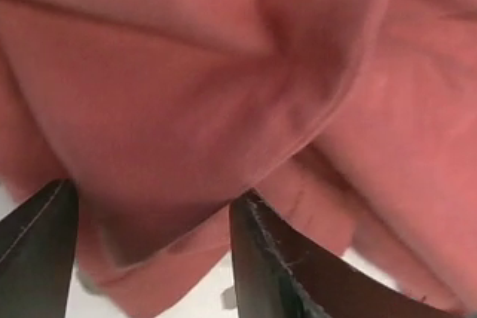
Prompt: if the hand moves 9 mm straight ahead, does it still fall short of the red cloth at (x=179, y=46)
Response: Yes.

Prompt: how far left-right is the red cloth relative to the hand
Give it in mm. Roughly is fine. Leave out the unit. Use signs: + is right.
Response: +7

